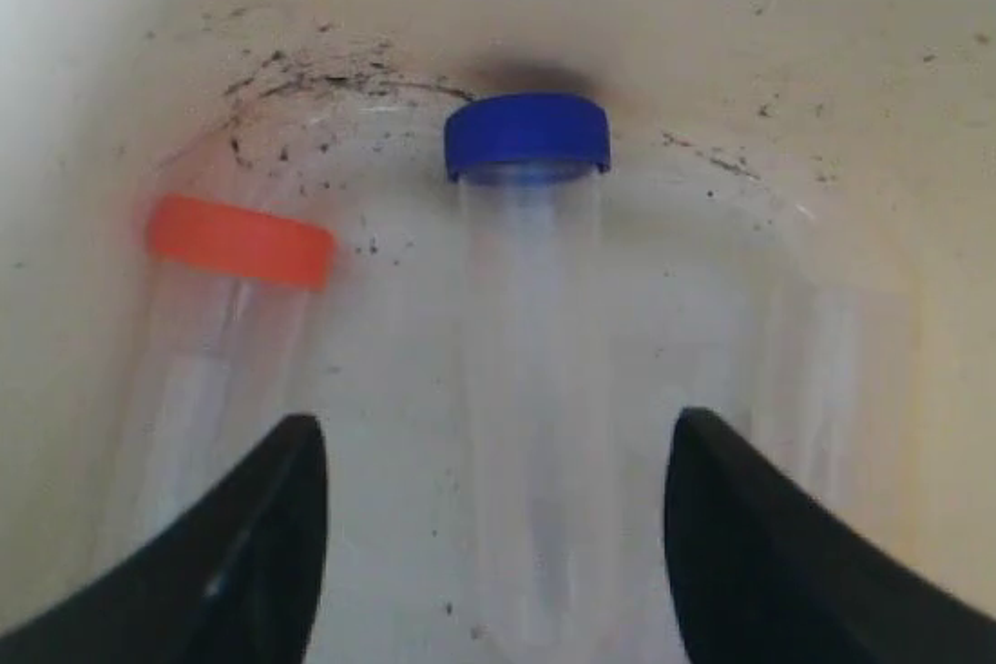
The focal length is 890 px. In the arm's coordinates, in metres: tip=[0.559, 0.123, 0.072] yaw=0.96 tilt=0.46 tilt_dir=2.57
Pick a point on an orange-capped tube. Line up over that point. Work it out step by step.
Orange-capped tube: pixel (223, 313)
Spot straight below the gripper: (497, 423)
Error right in the picture ≈ -0.058 m
Error up in the picture ≈ 0.022 m
Picture right, in the arm's axes = (cos(yaw), sin(yaw)) = (cos(0.96), sin(0.96)) = (0.574, 0.819)
Picture up, in the arm's axes = (-sin(yaw), cos(yaw)) = (-0.819, 0.574)
Move = error right × picture right + error up × picture up = -0.058 × (0.574, 0.819) + 0.022 × (-0.819, 0.574) = (-0.051, -0.035) m
New position = tip + move = (0.559, 0.123) + (-0.051, -0.035) = (0.508, 0.088) m
Length of the move = √((-0.051)² + (-0.035)²) = 0.062 m
Lined up before moving (within 0.02 m)? 0.062 ≥ 0.02, so no
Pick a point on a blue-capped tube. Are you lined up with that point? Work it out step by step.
Blue-capped tube: pixel (531, 313)
Spot straight below the gripper: (497, 423)
Error right in the picture ≈ 0.006 m
Error up in the picture ≈ 0.023 m
Picture right, in the arm's axes = (cos(yaw), sin(yaw)) = (cos(0.96), sin(0.96)) = (0.574, 0.819)
Picture up, in the arm's axes = (-sin(yaw), cos(yaw)) = (-0.819, 0.574)
Move = error right × picture right + error up × picture up = 0.006 × (0.574, 0.819) + 0.023 × (-0.819, 0.574) = (-0.015, 0.018) m
New position = tip + move = (0.559, 0.123) + (-0.015, 0.018) = (0.544, 0.141) m
Length of the move = √((-0.015)² + 0.018²) = 0.023 m
Lined up (within 0.02 m)? 0.023 ≥ 0.02, so no
